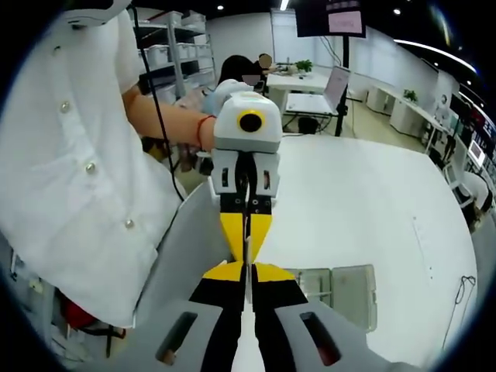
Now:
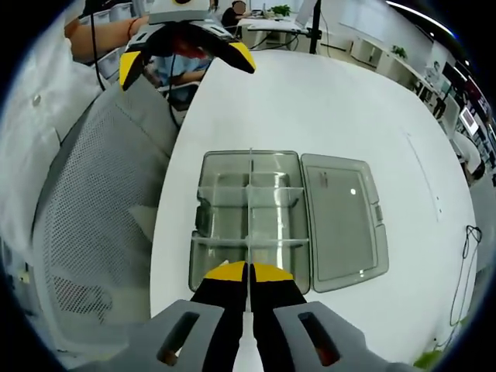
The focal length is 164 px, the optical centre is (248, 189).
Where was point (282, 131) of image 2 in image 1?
[318, 241]
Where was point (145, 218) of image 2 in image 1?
hidden
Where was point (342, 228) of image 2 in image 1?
[350, 308]
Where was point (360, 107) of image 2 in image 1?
[376, 202]
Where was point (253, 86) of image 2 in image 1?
[295, 191]
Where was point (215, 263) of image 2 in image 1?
hidden
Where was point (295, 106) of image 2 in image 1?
[328, 215]
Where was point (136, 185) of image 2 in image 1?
hidden
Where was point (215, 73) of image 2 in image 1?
hidden
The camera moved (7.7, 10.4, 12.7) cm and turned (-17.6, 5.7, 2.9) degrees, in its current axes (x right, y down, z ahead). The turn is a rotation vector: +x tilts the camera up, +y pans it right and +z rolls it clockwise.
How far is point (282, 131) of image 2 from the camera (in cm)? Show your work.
In image 1: (318, 241)
Lens distortion: too large to triangulate
Depth by eye ≈ 26.7 cm
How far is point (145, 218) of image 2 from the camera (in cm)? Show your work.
In image 1: hidden, so can't triangulate
Depth by eye ≈ 22.1 cm
